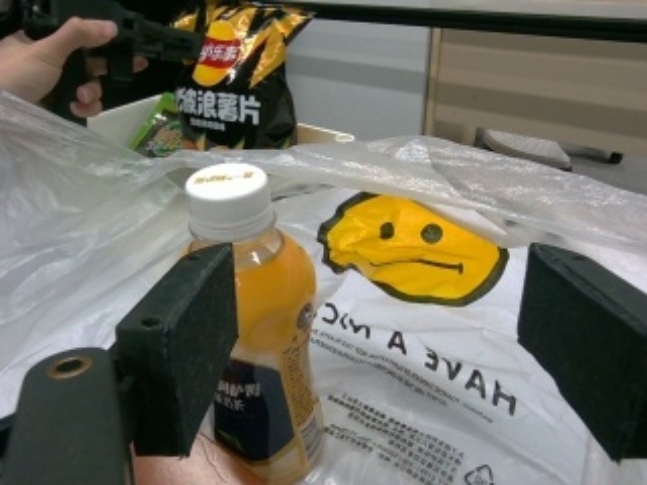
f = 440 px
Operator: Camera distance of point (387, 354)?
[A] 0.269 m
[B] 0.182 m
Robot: A
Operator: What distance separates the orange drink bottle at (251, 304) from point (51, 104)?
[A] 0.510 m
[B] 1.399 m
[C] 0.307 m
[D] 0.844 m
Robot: C
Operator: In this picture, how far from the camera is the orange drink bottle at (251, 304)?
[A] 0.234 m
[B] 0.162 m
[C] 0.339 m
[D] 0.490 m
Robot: B
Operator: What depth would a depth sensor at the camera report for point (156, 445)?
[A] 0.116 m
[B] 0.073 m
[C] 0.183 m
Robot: B
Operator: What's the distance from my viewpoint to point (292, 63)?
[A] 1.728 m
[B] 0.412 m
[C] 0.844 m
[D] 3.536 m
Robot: A
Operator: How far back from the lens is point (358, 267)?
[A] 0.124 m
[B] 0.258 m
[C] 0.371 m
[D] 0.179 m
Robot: B
